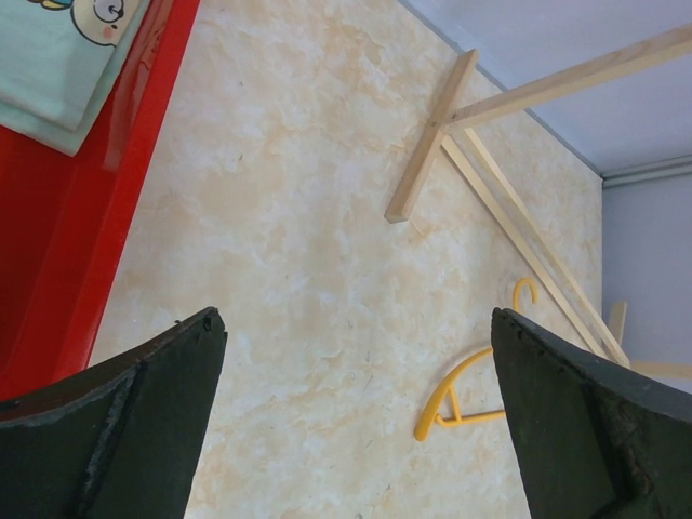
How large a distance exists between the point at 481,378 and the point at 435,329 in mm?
112

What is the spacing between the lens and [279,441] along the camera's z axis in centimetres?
37.6

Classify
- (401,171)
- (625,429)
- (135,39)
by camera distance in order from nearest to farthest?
(625,429)
(135,39)
(401,171)

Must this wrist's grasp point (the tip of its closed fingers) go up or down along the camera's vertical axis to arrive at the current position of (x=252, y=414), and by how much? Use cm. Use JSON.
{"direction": "down", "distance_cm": 10.0}

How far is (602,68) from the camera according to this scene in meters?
0.390

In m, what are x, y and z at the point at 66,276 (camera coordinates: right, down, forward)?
(-0.148, 0.009, 0.250)

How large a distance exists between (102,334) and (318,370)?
7.01 inches

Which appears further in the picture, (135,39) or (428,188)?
(428,188)

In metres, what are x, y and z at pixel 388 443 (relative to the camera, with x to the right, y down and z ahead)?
(0.042, 0.182, 0.459)

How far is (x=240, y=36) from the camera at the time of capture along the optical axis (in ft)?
1.246

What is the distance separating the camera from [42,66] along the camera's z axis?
26.6 cm

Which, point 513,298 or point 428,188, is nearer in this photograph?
point 428,188

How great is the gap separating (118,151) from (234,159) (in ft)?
0.420

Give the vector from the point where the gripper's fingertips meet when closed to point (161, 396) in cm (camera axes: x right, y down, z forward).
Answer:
(-4.4, 1.1, -4.6)

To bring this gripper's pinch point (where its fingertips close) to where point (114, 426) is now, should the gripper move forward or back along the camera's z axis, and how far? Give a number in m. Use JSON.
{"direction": "back", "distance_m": 0.066}

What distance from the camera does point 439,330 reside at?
0.526 metres

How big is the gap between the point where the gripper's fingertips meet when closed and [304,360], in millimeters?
261

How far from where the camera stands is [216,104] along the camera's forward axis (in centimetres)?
36.1

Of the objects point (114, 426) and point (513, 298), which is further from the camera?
point (513, 298)

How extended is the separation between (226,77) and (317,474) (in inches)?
13.21

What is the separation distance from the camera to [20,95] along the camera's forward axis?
0.841 feet

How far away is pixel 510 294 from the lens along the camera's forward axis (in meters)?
0.636

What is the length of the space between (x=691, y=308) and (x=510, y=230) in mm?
457

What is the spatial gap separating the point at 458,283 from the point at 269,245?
0.868ft

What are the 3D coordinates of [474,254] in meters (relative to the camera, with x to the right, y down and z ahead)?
(0.161, -0.006, 0.582)

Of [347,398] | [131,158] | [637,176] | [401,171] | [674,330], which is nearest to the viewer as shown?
[131,158]

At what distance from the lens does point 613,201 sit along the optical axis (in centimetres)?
95.1
